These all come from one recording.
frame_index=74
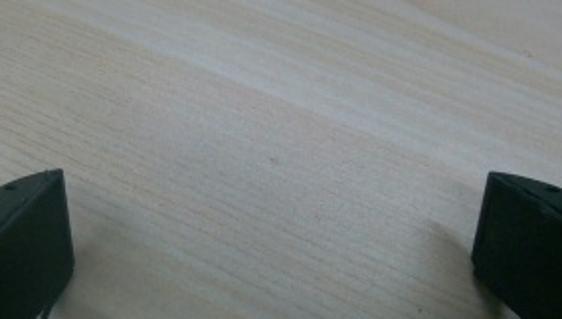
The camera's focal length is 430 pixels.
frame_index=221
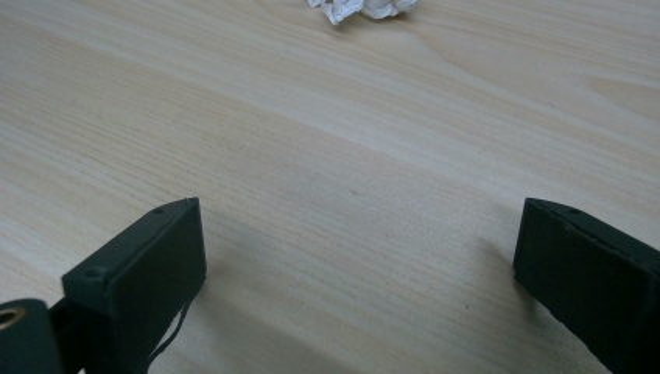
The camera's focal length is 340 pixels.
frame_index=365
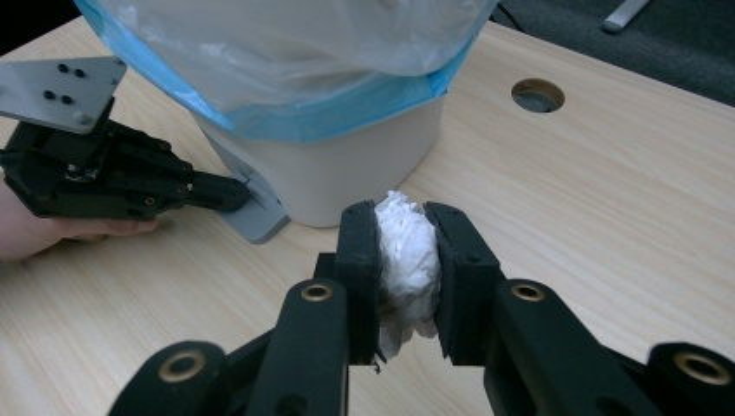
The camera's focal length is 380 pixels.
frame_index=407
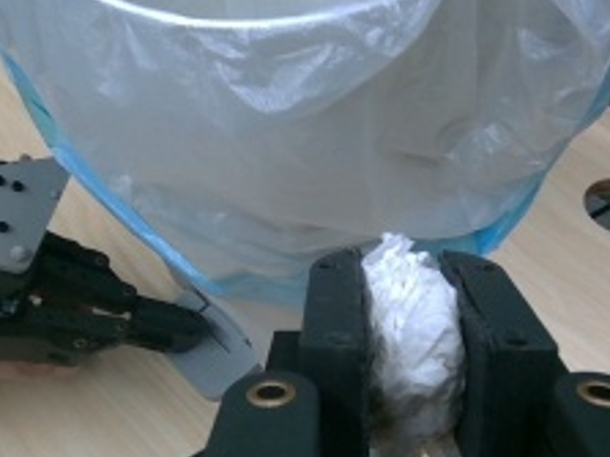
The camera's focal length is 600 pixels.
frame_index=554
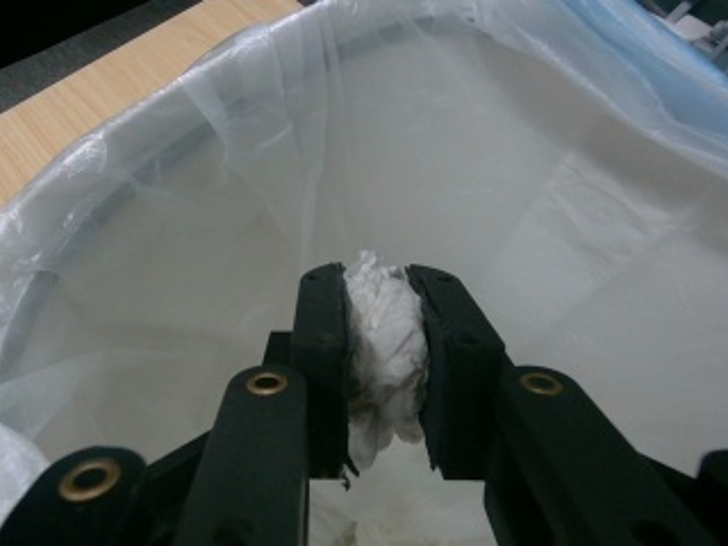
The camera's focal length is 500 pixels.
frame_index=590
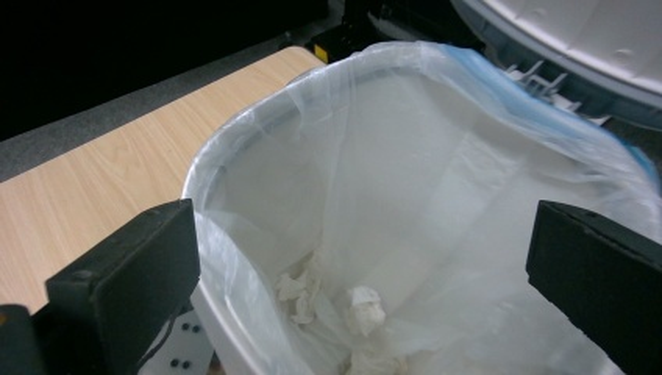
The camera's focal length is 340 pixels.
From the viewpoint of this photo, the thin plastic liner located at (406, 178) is twenty-eight centimetres away.
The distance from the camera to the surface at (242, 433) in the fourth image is six centimetres.
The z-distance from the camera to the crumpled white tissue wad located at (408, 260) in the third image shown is nine centimetres.
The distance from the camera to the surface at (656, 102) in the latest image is sixteen centimetres.
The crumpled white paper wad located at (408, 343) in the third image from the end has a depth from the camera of nine centimetres.
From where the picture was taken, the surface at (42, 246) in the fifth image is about eleven centimetres away.
